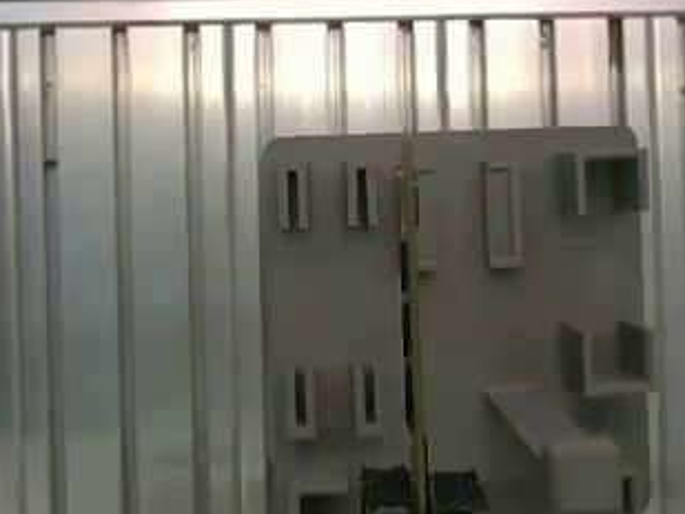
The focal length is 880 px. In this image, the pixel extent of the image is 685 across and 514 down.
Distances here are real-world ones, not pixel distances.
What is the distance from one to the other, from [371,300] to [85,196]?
167mm

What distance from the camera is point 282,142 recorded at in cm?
47.6

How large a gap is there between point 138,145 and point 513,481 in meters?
0.28

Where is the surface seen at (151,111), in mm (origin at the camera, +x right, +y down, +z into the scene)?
(-105, -81, 483)

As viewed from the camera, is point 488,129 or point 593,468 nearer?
point 593,468

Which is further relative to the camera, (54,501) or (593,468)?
(54,501)

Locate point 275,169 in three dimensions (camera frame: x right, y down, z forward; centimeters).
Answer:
(-3.6, -4.7, 47.1)

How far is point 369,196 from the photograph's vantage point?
1.503 feet

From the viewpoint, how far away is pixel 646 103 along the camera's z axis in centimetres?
48.8

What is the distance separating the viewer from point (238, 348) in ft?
1.62

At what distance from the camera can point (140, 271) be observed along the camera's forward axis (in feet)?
1.60

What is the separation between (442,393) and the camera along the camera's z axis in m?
0.49

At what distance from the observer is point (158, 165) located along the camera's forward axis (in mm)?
485

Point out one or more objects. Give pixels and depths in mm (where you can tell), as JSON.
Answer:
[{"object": "slatted metal table", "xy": [98, 295], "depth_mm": 489}, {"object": "grey fixture", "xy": [588, 273], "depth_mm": 485}, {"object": "ram", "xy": [417, 295]}]

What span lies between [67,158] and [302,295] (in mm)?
150

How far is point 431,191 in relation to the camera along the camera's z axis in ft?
1.56

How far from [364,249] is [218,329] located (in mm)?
92
